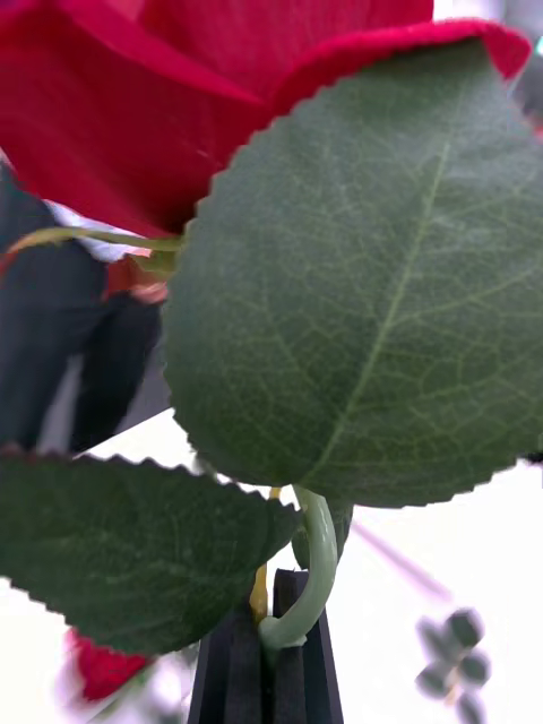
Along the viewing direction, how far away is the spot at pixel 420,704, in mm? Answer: 485 millimeters
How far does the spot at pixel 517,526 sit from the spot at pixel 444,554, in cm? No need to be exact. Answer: 22 centimeters
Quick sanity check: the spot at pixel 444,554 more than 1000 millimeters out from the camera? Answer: no
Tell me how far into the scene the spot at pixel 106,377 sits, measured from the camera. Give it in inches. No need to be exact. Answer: 38 inches
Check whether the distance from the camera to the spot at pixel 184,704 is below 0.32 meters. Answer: no
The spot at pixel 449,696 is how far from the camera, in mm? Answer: 503 millimeters
